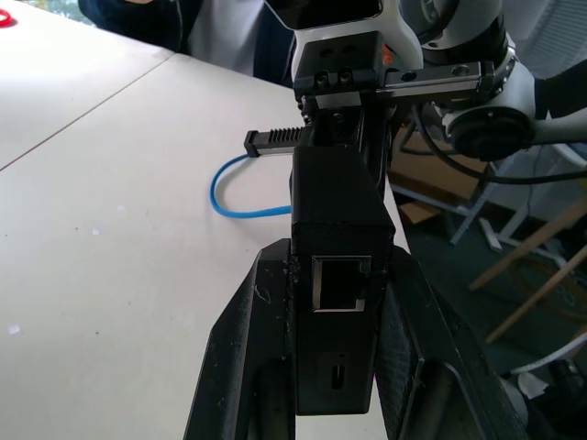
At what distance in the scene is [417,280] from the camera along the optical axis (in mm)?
75

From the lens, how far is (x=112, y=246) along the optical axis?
10.95 inches

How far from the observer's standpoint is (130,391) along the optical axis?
0.201 m

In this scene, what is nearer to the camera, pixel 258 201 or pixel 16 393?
pixel 16 393

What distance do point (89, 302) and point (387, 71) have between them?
0.745 feet

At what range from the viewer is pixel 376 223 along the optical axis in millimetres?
72

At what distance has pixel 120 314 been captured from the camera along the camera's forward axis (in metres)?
0.236

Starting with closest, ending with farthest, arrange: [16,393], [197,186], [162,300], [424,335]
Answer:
[424,335], [16,393], [162,300], [197,186]

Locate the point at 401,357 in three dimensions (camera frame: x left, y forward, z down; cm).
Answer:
(-1.9, 6.4, 2.4)

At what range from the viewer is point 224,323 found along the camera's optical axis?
6.7 cm

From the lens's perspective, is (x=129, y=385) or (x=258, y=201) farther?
(x=258, y=201)

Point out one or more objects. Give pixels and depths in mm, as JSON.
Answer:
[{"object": "box", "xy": [335, 221], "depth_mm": 72}]

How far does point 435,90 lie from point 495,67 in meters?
0.157

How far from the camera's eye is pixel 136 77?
1.764ft

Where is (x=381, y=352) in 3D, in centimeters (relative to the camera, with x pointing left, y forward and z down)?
(-1.9, 7.8, 2.9)

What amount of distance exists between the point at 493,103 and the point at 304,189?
24.3cm

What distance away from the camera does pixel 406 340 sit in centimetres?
6.2

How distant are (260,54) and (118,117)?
1.434 feet
